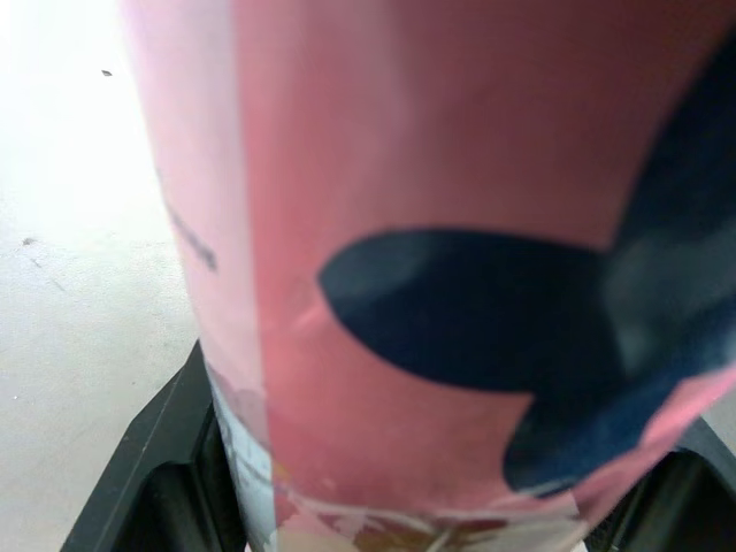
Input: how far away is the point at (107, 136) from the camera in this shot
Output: 127 mm
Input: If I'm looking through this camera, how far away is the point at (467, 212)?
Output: 44 mm
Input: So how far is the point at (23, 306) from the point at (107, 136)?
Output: 51 mm
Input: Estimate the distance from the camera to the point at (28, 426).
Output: 107 mm
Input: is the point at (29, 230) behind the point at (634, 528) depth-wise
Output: yes
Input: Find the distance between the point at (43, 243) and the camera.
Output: 119 mm
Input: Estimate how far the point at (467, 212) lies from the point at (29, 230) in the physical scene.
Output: 125 mm
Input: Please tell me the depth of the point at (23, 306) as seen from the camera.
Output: 114 mm
